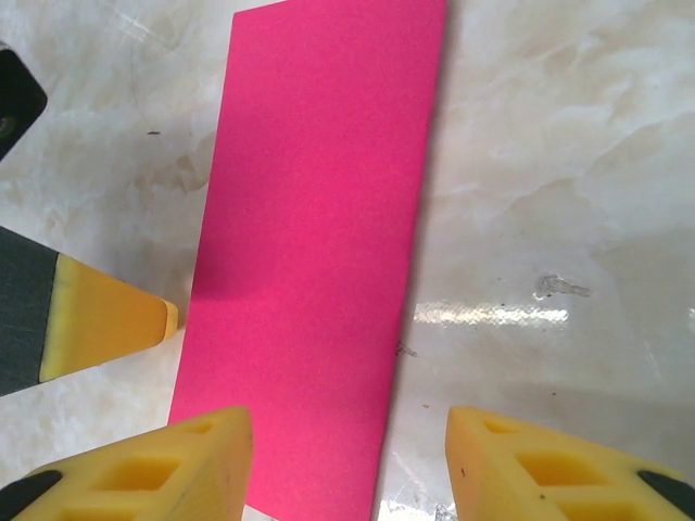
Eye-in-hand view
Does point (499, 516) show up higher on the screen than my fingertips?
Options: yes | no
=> no
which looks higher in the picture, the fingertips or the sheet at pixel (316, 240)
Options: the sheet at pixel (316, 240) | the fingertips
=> the sheet at pixel (316, 240)
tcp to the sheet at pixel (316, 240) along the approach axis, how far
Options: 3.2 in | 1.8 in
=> 3.2 in
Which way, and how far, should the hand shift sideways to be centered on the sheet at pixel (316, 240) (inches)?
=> Left 0.5 in
